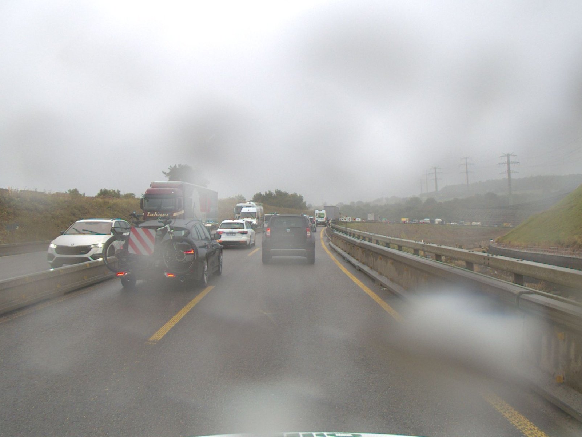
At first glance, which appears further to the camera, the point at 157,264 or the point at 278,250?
the point at 278,250

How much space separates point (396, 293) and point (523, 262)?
4355mm

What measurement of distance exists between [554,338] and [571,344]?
271 millimetres

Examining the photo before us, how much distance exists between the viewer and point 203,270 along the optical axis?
11.1 metres

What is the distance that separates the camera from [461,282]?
24.6 feet

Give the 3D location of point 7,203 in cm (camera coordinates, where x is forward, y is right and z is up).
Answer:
(4040, -1960, 102)

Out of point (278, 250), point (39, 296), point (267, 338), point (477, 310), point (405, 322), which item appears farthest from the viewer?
point (278, 250)

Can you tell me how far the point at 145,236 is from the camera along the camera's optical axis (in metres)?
10.9

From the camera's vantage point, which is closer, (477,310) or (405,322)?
(477,310)

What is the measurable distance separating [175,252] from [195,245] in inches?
16.0

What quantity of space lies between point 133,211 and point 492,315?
70.5 metres

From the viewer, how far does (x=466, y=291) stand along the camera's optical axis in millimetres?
7442

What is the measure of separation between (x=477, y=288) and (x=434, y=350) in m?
0.83

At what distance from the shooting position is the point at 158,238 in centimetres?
1094

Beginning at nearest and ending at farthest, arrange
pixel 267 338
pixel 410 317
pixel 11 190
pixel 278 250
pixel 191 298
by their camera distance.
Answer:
pixel 267 338 < pixel 410 317 < pixel 191 298 < pixel 278 250 < pixel 11 190

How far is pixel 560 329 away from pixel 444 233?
4402mm

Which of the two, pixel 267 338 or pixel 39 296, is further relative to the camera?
pixel 39 296

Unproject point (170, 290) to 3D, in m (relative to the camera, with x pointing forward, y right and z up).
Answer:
(10.91, -2.25, -1.27)

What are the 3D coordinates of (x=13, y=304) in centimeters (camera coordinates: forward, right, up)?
(946, -449, -132)

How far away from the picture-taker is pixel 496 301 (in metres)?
6.34

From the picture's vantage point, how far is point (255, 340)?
24.1 ft

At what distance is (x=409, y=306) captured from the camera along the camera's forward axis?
964 centimetres

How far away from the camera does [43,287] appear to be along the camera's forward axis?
433 inches
